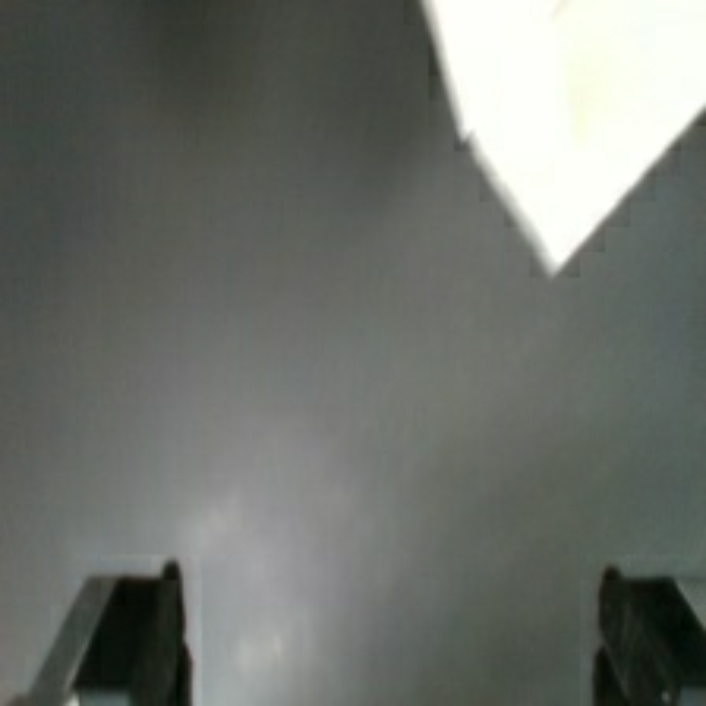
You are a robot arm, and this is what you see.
Straight-line distance, the spot at (420, 52) to the spot at (370, 83)?
[A] 0.5 inches
[B] 1.0 inches

[A]

Tell me how far into the scene the spot at (7, 367) sits, measured from the camera.
[A] 4.3 inches
[B] 9.1 inches

[A]

The spot at (162, 291) and the spot at (411, 149): distance?
[A] 10.2 inches
[B] 4.9 inches
[C] 2.3 inches
[D] 1.1 inches

[C]

At what distance from the camera does the spot at (370, 83) appear?
[A] 4.2 inches
[B] 2.6 inches

[A]

